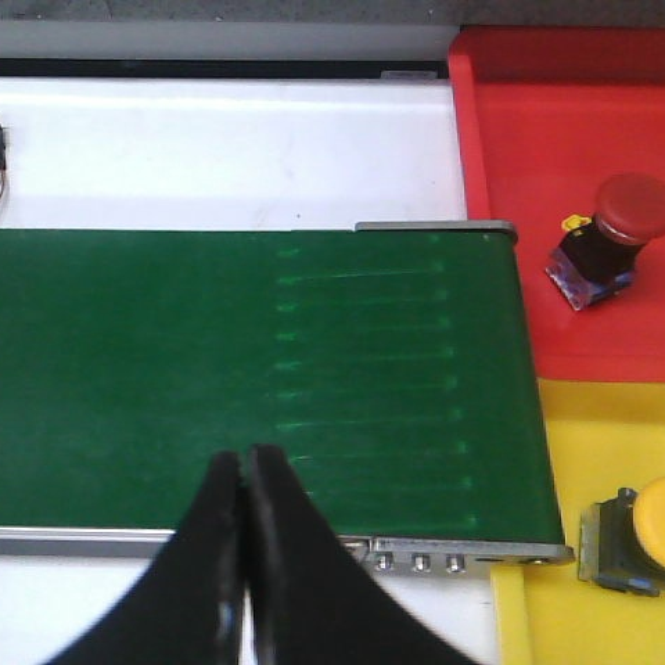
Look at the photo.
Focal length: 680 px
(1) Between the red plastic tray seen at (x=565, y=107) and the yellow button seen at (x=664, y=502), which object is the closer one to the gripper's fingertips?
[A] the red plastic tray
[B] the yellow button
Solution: B
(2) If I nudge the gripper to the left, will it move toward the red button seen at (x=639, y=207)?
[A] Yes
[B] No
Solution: B
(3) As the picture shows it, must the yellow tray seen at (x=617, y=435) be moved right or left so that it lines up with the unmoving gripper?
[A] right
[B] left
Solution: B
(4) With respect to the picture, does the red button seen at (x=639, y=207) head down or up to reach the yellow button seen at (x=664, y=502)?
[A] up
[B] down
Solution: B
